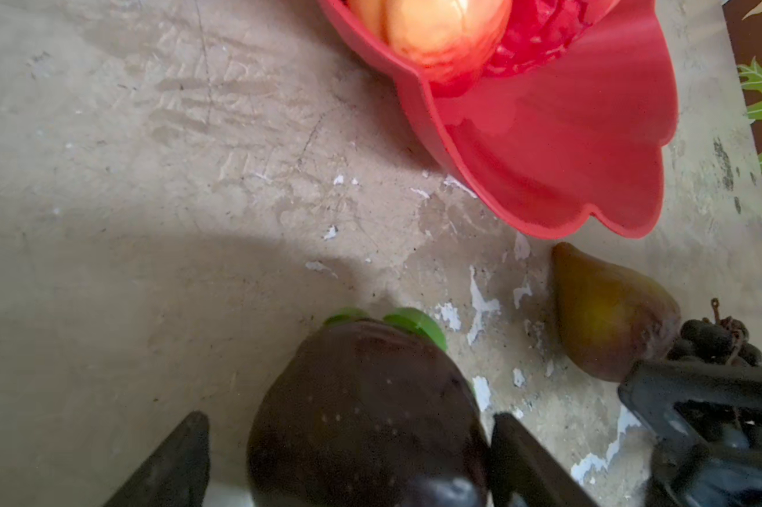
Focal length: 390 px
(1) Which way, left or right in the camera's view, would the brown pear-shaped fruit at (608, 318) move if kicked on the side turned away from the dark purple fruit at (367, 446)?
Solution: left
(2) Which side of the dark purple fruit at (367, 446) is the midpoint between the brown pear-shaped fruit at (608, 318) and the dark purple fruit at (367, 446), right or left?
Solution: right
(3) At a constant speed, which of the brown pear-shaped fruit at (608, 318) or the dark purple fruit at (367, 446) would the camera reach later if heading straight for it?
Solution: the brown pear-shaped fruit
(4) Moving straight from the camera at a steady speed, which of the brown pear-shaped fruit at (608, 318) or the dark purple fruit at (367, 446) would be reached sooner?
Solution: the dark purple fruit
